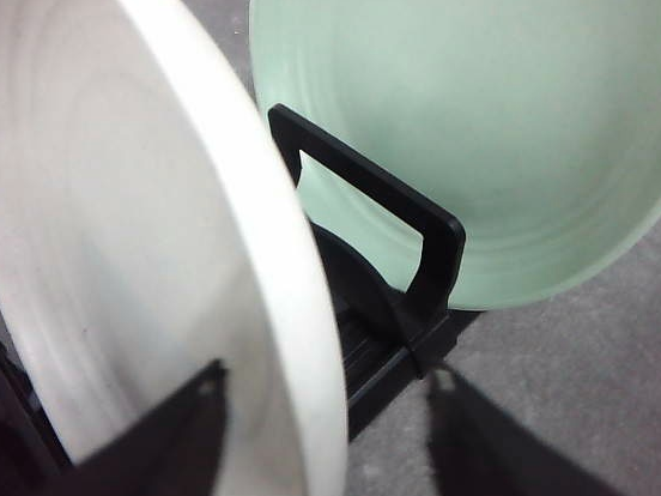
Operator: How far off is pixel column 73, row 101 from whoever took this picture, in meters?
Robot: 0.182m
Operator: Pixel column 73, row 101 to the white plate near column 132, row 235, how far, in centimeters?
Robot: 4.9cm
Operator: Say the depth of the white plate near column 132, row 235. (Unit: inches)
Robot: 7.1in
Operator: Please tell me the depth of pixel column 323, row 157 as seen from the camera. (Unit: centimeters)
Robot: 23.7cm
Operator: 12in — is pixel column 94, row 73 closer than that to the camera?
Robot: Yes
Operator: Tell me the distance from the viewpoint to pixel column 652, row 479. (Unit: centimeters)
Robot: 21.4cm
